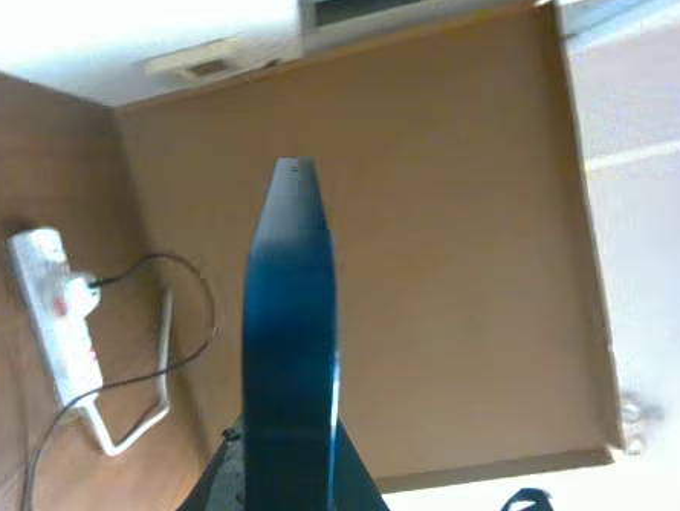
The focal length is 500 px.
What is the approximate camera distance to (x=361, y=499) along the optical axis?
0.061 metres

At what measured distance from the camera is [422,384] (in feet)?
3.161

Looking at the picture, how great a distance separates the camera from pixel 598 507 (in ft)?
8.600

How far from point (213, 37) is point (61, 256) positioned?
13.50 inches

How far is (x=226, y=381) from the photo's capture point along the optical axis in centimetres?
97.3

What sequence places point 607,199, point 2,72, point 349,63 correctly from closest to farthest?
point 2,72
point 349,63
point 607,199

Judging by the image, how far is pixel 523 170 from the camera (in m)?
0.905

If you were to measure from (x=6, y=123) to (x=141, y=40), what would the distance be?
0.187 m

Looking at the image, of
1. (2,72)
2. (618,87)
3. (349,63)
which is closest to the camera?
(2,72)

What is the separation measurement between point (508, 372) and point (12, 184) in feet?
2.830

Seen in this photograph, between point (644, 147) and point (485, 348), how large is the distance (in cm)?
156.7

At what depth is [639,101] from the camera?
202.6 cm

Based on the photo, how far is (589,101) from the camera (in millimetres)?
2027

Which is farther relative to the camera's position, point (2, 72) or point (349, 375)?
point (349, 375)

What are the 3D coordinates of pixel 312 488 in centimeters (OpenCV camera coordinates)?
(-0.3, 2.9, 6.1)

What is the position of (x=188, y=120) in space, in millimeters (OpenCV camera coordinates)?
(-281, -250, 901)

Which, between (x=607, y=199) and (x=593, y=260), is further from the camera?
(x=607, y=199)

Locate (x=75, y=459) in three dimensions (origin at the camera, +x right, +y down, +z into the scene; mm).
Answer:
(-304, 235, 542)

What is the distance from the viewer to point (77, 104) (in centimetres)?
74.4

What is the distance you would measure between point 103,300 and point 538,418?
0.813 meters

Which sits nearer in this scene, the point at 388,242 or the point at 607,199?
the point at 388,242

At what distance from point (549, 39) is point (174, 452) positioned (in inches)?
37.57

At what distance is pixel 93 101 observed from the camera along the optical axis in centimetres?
80.2
